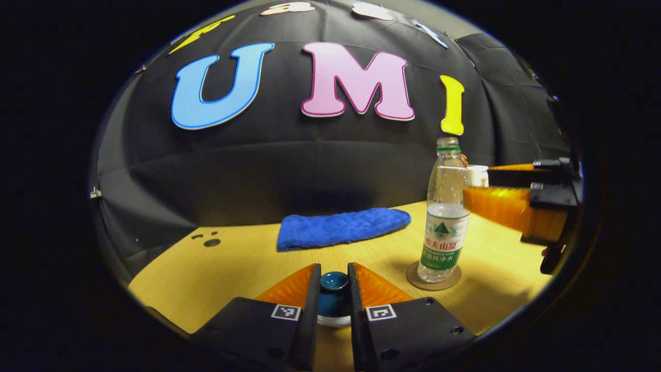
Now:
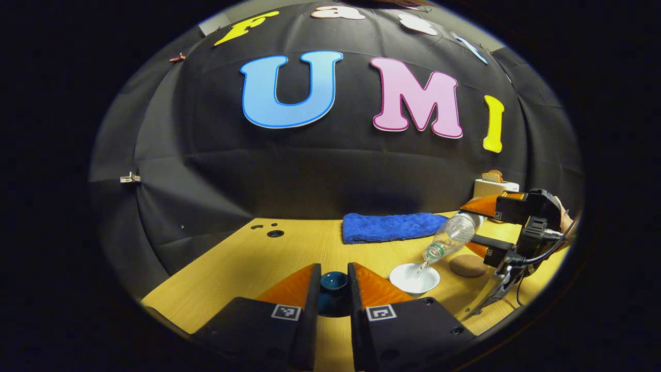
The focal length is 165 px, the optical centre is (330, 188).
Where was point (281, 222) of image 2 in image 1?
[221, 230]
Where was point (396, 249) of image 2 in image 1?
[337, 255]
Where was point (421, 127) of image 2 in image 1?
[361, 109]
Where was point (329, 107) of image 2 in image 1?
[252, 98]
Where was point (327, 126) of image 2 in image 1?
[252, 119]
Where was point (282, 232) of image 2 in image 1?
[218, 241]
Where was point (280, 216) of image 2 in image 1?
[221, 224]
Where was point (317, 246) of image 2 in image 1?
[250, 255]
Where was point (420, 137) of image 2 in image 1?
[361, 121]
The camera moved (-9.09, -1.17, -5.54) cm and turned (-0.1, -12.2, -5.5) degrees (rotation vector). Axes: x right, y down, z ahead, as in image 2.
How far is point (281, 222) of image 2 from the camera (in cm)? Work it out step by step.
Match in image 1: (221, 230)
Lens distortion: too large to triangulate
Depth: about 54.7 cm
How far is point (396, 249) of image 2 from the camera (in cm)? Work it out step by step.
Match in image 1: (337, 255)
Lens distortion: too large to triangulate
Depth: about 34.5 cm
